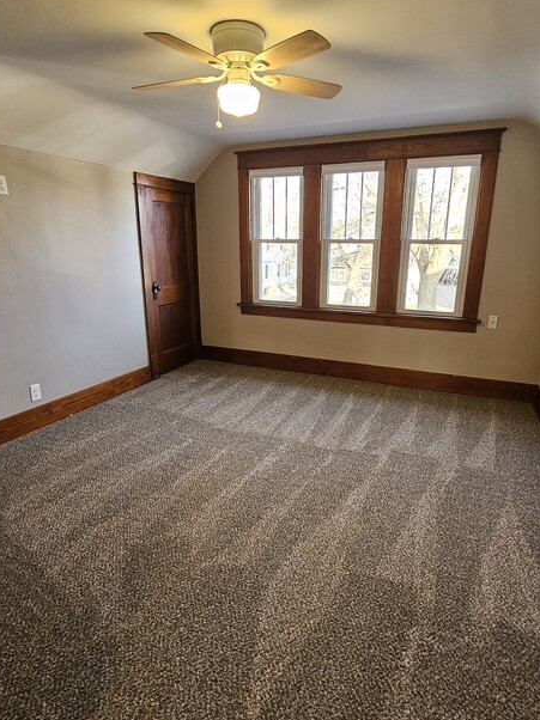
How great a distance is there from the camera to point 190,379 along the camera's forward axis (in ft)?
15.0

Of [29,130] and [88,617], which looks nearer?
[88,617]

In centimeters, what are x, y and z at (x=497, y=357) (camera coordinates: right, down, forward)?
(210, -3, 386)

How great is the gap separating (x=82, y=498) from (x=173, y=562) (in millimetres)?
823

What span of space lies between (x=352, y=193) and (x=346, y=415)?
86.2 inches

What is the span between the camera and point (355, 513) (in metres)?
2.34

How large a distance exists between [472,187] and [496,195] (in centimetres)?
22

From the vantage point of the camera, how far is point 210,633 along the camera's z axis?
1642 millimetres

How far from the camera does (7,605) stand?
1791mm

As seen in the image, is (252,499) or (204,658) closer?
(204,658)

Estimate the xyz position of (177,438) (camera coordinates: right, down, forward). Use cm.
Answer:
(-69, 59, 323)

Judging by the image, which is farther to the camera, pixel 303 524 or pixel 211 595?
pixel 303 524

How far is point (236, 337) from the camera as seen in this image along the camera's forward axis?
504 cm

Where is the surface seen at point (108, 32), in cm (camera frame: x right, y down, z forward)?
(-76, -156, 203)

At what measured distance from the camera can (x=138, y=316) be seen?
4.34 metres

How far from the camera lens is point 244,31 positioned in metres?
1.98

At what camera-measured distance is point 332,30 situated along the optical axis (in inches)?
79.7

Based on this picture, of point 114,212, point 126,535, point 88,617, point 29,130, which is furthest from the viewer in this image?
point 114,212

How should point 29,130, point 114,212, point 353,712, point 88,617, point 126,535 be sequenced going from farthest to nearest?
point 114,212
point 29,130
point 126,535
point 88,617
point 353,712

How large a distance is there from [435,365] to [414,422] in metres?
0.91

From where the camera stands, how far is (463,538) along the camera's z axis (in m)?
2.12

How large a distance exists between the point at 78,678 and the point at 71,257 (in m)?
3.02

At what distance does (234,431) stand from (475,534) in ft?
5.96
